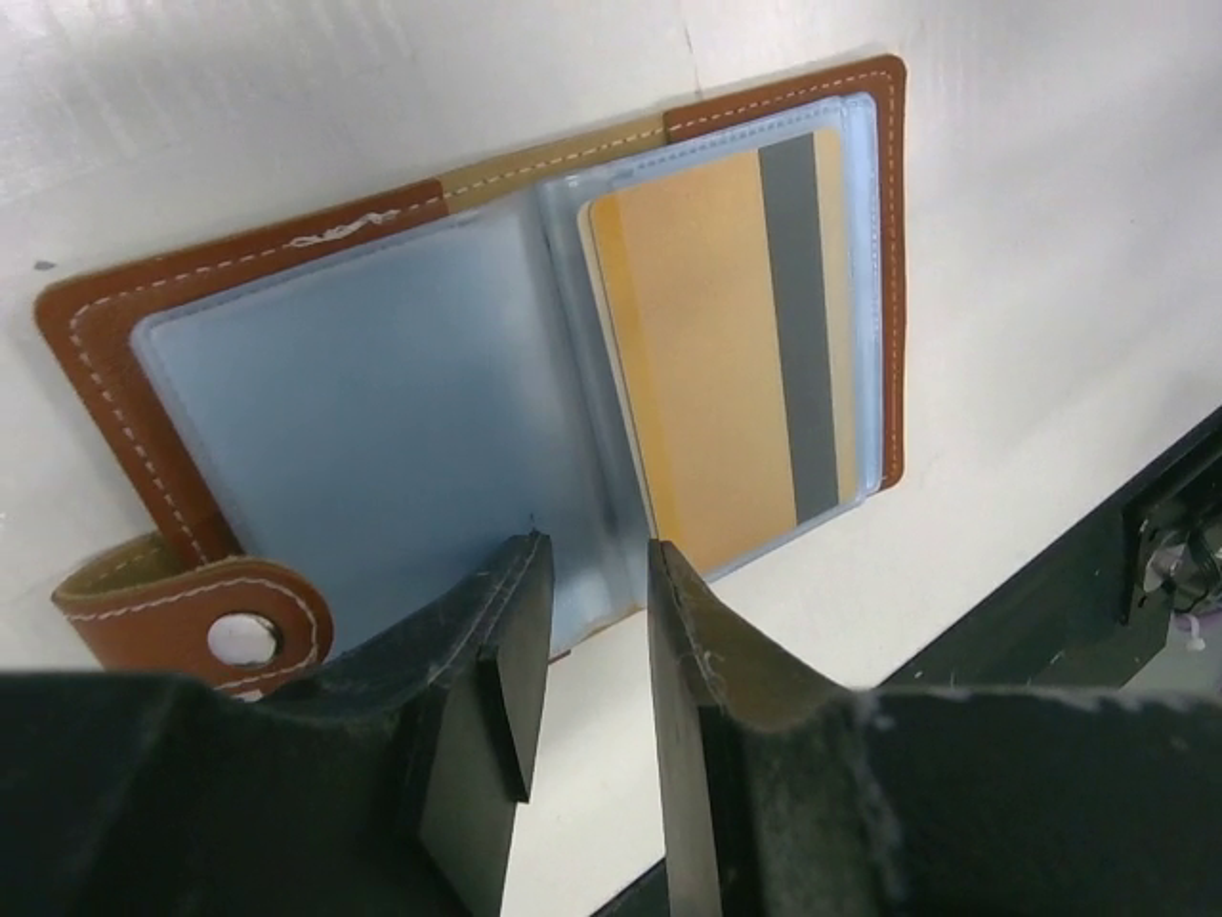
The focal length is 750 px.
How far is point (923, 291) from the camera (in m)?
0.187
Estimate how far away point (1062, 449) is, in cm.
25.2
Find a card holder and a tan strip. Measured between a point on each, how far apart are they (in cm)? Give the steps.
Card holder: at (354, 392), depth ≈ 11.9 cm
Tan strip: at (829, 153), depth ≈ 14.5 cm
Difference across the image ≈ 9.7 cm
Depth difference = 14.5 - 11.9 = 2.6 cm
Distance = sqrt(difference across the image^2 + depth difference^2) = sqrt(9.7^2 + 2.6^2) = 10.0 cm
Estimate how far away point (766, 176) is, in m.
0.139
